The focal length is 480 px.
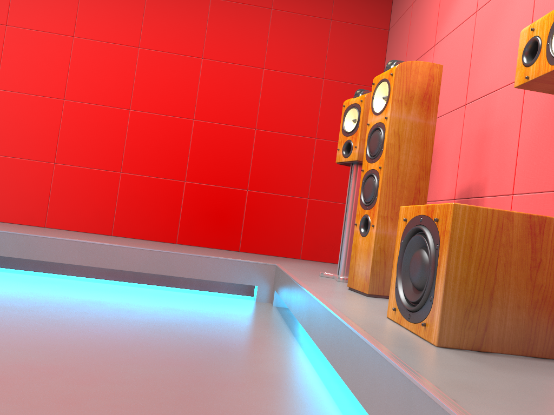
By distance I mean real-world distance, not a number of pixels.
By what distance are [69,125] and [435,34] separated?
8.98 ft

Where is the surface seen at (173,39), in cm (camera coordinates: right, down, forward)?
(-83, -134, 382)

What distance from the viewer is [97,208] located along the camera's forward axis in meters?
3.73

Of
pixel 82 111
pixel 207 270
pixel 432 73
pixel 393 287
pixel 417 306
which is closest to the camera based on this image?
pixel 417 306

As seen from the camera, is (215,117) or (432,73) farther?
(215,117)

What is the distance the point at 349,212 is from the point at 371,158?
0.54 metres

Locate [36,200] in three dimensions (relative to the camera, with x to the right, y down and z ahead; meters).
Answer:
(-1.84, -0.06, 3.67)

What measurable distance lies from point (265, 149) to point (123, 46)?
4.52 ft

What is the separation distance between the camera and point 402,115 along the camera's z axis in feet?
6.72

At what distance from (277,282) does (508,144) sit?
1476 millimetres

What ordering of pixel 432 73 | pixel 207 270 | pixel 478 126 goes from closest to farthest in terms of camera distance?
1. pixel 432 73
2. pixel 478 126
3. pixel 207 270

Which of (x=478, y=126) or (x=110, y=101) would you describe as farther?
(x=110, y=101)

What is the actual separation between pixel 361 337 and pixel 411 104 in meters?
1.21

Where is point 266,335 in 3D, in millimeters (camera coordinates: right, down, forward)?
(-47, 577, 2154)

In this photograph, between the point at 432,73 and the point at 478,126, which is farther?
the point at 478,126

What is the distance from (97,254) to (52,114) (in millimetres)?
1405

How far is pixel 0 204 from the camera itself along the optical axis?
143 inches

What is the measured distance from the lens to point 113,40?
3.77 meters

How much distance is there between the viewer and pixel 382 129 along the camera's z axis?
2.08 m

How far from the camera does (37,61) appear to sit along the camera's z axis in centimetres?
370

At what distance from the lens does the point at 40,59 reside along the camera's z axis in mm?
3702

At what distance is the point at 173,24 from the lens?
12.6 feet

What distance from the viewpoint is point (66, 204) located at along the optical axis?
12.1 ft
